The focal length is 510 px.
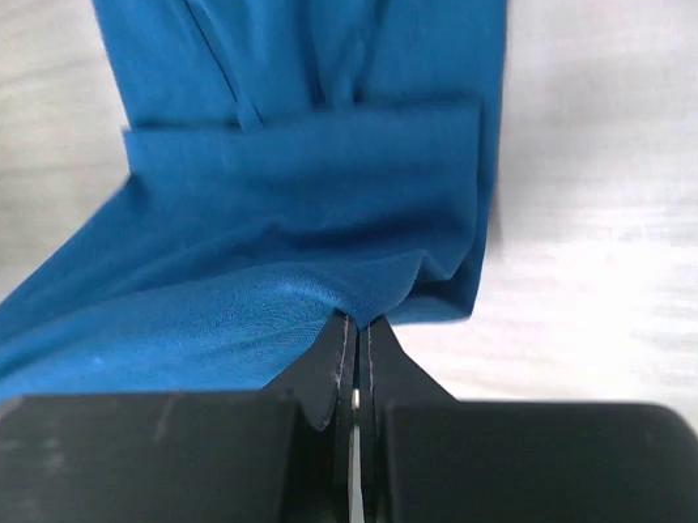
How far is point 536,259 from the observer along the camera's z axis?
0.24 metres

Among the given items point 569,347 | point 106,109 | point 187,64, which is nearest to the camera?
point 569,347

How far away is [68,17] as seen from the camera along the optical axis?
319 millimetres

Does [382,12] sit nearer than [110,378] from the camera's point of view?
No

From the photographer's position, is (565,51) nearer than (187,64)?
Yes

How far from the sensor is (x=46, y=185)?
1.309ft

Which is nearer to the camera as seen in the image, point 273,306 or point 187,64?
point 273,306

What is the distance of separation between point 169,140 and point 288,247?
0.10 m

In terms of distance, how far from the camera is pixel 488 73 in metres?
0.21

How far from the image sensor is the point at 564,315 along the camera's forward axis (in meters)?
0.24

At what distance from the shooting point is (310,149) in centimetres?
25.5

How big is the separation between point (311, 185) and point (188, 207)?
0.268 ft

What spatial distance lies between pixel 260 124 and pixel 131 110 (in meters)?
0.10

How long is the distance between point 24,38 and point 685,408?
1.469 feet

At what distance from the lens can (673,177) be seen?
19.8cm

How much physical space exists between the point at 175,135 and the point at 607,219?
0.23 m

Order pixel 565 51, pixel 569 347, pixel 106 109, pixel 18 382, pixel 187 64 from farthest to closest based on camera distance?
pixel 106 109, pixel 187 64, pixel 569 347, pixel 18 382, pixel 565 51

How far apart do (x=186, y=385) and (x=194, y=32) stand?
0.19 metres

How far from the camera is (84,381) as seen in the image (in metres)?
0.20

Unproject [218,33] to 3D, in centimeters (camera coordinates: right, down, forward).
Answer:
(-6.4, -11.3, 25.4)

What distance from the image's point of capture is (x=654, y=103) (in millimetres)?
192

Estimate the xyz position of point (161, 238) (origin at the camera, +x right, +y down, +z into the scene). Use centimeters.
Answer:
(-10.7, -1.3, 29.5)

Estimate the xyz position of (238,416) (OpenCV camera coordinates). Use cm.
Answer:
(-0.7, 1.0, 3.4)
